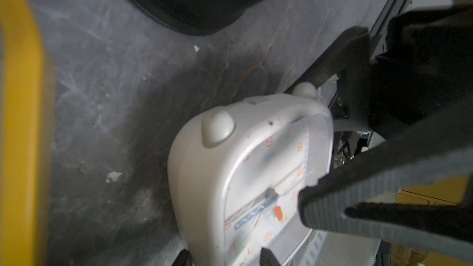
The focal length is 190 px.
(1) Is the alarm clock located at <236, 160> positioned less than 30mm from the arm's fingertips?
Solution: no
